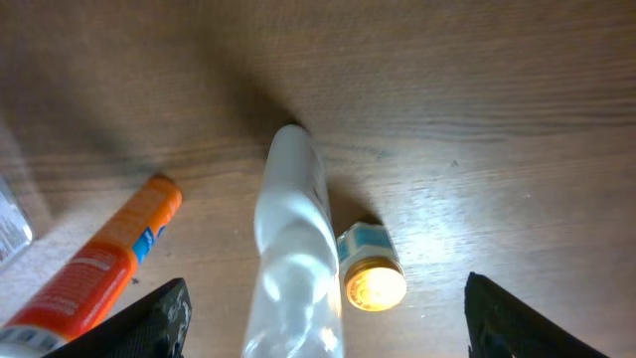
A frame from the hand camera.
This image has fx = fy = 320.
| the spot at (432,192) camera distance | 235mm |
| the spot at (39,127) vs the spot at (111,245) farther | The spot at (39,127) |
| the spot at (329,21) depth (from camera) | 186mm |
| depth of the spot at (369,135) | 215mm |
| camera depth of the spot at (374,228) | 236mm |
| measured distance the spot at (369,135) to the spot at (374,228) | 68mm |
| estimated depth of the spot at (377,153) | 221mm |
